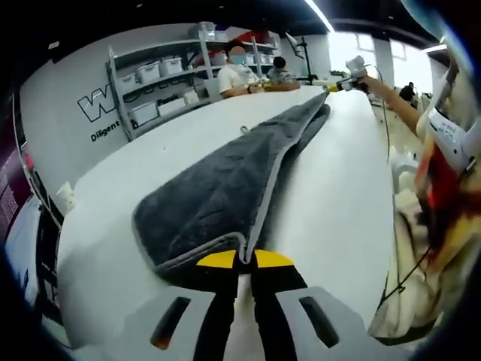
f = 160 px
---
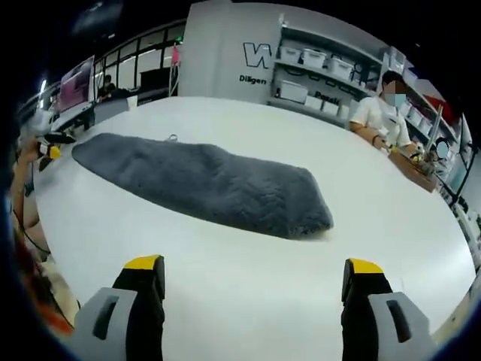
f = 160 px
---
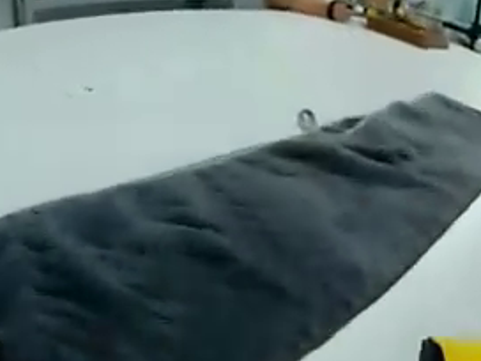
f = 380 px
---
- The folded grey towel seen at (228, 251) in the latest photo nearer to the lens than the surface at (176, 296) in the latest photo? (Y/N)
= N.
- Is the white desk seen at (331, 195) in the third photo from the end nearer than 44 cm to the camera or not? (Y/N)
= Y.
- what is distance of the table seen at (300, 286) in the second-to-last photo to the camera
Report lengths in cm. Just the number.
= 14.2
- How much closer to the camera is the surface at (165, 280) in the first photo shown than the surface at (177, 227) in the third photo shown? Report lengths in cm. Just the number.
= 10.0
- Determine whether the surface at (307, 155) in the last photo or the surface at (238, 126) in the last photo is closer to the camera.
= surface at (307, 155) in the last photo
